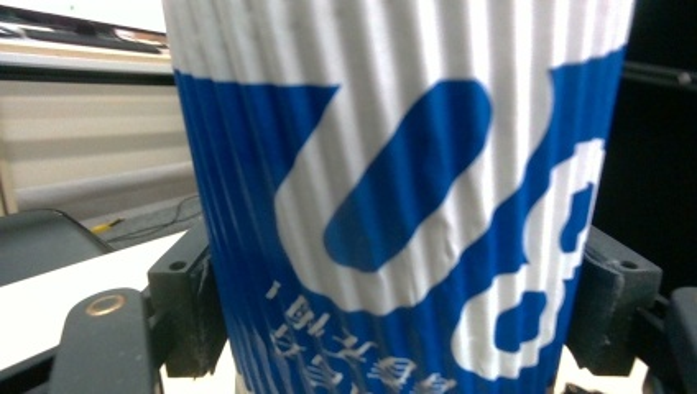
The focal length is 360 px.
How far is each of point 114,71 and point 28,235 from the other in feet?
1.678

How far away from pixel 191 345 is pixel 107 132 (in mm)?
1701

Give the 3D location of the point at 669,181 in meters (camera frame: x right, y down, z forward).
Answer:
(0.845, -0.042, 0.933)

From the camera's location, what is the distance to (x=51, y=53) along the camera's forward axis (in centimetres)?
115.8

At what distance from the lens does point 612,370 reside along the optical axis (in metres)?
0.074

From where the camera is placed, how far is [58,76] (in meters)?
0.927

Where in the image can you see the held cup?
(411,204)

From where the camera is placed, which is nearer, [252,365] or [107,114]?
[252,365]

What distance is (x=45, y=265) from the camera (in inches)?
28.29

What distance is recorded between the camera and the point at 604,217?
1.045 m

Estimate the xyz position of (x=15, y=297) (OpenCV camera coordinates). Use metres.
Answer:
(-0.336, 0.102, 0.357)

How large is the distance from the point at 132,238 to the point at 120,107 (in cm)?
55.7

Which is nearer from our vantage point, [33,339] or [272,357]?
[272,357]

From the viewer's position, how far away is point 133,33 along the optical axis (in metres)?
1.606

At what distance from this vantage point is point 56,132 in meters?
1.305

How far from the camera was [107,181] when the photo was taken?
1.522m

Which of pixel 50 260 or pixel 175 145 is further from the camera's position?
pixel 175 145

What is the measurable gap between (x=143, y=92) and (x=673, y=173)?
6.085 ft
